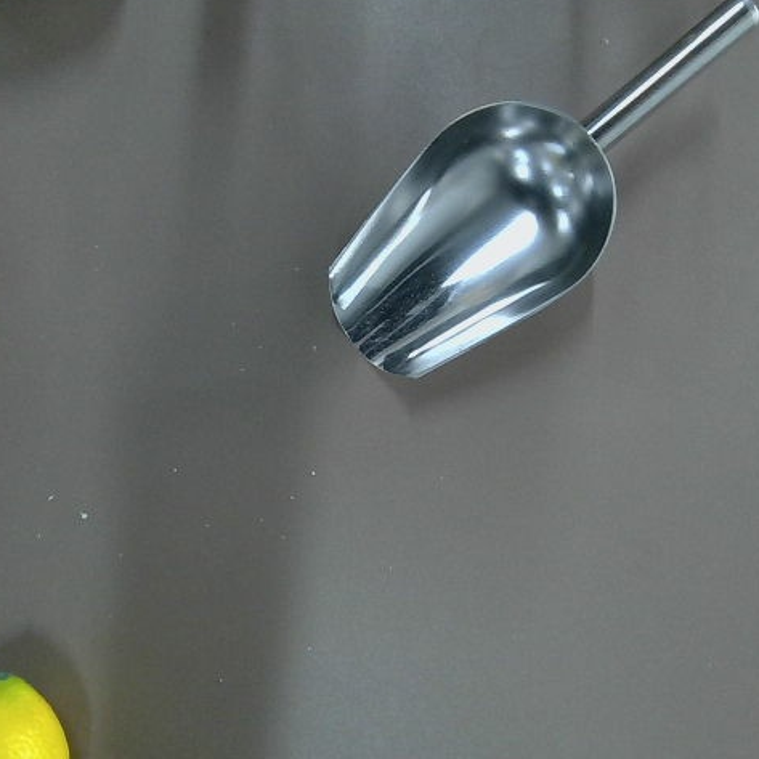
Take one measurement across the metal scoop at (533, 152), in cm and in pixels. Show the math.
True size ≈ 8.1 cm
Edge pixels: (486, 106), (611, 230)
Size in the image = √((611 − 486)² + (230 − 106)²) = 176 px
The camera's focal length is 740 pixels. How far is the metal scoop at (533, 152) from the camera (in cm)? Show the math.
Distance = focal length × true size / size in the image = 740 × 8.1 / 176 = 34.1 cm
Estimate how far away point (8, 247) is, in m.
0.385
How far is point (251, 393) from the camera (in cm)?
37.7
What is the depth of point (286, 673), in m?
0.366
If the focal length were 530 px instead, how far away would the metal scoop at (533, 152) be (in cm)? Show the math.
Distance = focal length × true size / size in the image = 530 × 8.1 / 176 = 24.4 cm
